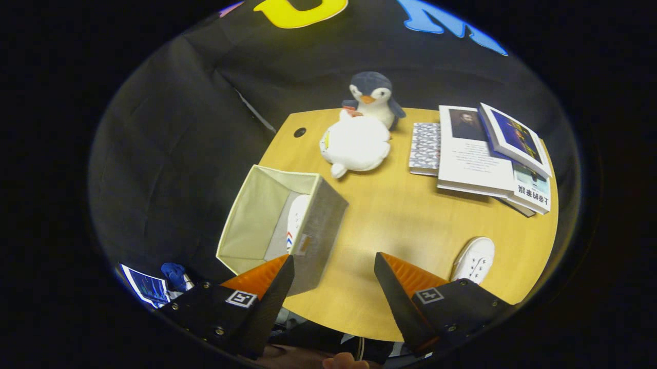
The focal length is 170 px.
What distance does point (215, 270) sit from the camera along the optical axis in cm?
87.8

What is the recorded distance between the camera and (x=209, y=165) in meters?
0.775

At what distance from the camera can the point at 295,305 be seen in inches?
13.97

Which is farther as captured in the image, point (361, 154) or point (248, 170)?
point (248, 170)

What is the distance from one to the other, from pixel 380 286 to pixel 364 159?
1.105 feet

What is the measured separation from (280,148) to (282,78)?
0.382 metres

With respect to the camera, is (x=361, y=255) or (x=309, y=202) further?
(x=361, y=255)

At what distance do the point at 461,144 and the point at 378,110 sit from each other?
0.227 metres

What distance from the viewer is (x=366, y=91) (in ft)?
1.032

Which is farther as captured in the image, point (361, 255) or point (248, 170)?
point (248, 170)

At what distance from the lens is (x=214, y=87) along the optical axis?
58.6 cm

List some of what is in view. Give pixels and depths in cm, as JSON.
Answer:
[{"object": "penguin plush", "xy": [373, 97], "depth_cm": 32.3}, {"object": "patterned notebook", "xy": [426, 147], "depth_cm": 35.9}, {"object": "white plush toy", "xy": [356, 144], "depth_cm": 37.1}, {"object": "round wooden table", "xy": [410, 215], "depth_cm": 35.2}, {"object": "open fabric storage box", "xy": [256, 215], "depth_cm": 40.3}]

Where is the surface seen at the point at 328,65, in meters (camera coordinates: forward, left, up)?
(0.438, 0.020, 0.513)

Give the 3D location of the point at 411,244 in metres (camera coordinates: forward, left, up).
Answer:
(0.324, -0.170, -0.135)

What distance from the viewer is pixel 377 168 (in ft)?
1.445

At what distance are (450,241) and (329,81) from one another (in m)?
0.703

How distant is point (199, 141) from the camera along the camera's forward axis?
26.63 inches

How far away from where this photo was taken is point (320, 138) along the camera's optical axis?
59.1cm
